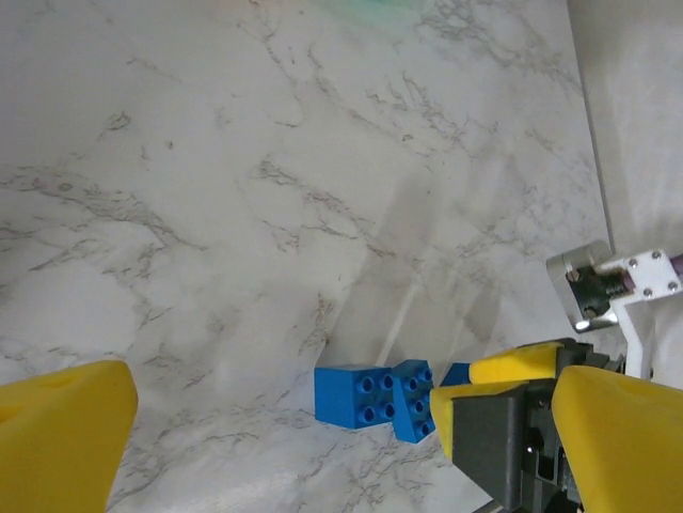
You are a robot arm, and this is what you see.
- Between the point at [102, 111] and the point at [673, 243], what's the distance (cm)?
- 71.0 centimetres
- Between the point at [154, 160] and the point at [165, 88], what's the distance (cm)?
- 4.5 centimetres
- Between the point at [648, 43] and the point at [18, 53], what's the distance (cm)?
- 77.1 centimetres
- Estimate the camera's range to the point at [165, 88]. (in cm)
- 23.5 centimetres
- Depth comparison between the point at [673, 243] and the point at [102, 111]: which is farther?
- The point at [673, 243]
